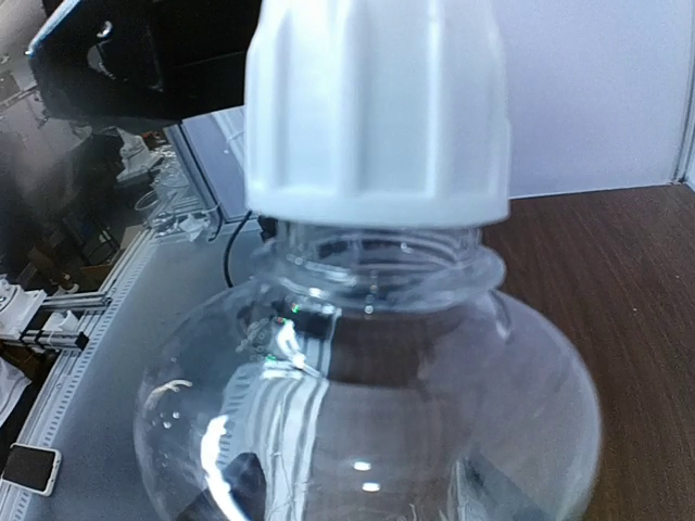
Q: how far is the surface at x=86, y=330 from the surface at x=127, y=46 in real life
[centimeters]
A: 73.3 cm
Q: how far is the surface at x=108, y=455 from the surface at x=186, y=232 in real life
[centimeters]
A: 49.9 cm
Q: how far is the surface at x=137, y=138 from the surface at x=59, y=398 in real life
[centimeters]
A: 94.1 cm
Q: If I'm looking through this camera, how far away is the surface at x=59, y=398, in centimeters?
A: 48.3 cm
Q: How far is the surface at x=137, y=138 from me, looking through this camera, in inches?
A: 43.2 in
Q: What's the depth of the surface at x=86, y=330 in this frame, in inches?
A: 23.9 in
